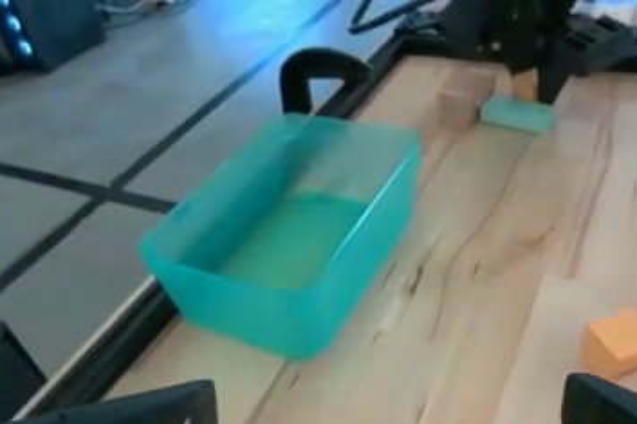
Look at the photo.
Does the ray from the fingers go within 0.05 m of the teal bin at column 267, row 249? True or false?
False
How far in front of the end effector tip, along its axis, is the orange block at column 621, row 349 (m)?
Approximately 0.192 m
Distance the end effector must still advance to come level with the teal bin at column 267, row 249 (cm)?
Approximately 34.2 cm
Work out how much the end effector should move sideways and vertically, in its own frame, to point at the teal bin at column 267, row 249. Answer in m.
0.064 m to the left / 0.061 m down
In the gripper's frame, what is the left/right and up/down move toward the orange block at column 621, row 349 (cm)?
14.4 cm to the right / 7.6 cm down
